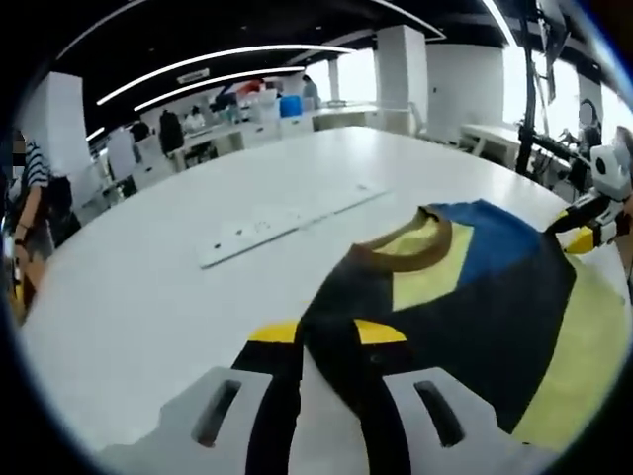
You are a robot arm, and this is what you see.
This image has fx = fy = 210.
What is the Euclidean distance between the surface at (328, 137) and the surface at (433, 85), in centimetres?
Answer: approx. 413.9 centimetres
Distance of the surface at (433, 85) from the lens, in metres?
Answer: approx. 3.028 metres
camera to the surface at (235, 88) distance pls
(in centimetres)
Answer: approx. 429.8 centimetres
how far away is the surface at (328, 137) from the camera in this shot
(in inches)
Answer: approx. 27.8 inches
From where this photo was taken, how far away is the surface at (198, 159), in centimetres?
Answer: approx. 356.8 centimetres
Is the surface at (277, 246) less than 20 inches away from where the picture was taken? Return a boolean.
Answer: true
